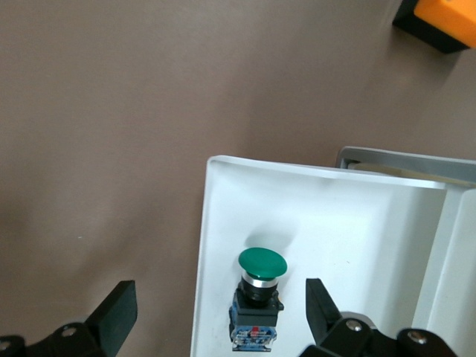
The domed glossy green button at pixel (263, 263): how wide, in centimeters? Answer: I'd put it at 3.7 centimeters.
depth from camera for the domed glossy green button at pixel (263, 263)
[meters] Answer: Roughly 0.223 meters from the viewpoint.
